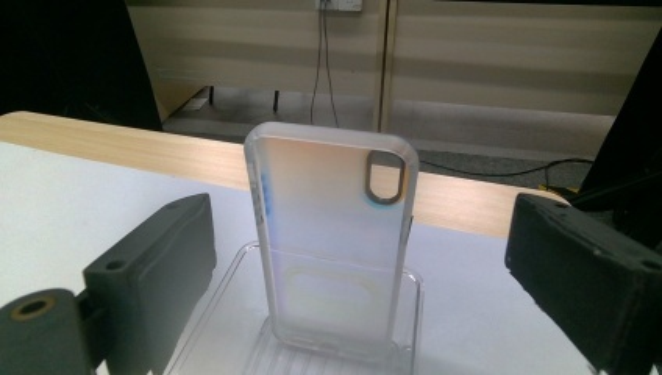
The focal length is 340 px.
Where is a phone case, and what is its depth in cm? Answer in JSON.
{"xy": [334, 199], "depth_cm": 15.5}
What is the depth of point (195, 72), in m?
1.500
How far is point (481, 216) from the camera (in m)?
0.334
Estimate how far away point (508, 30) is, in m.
1.156
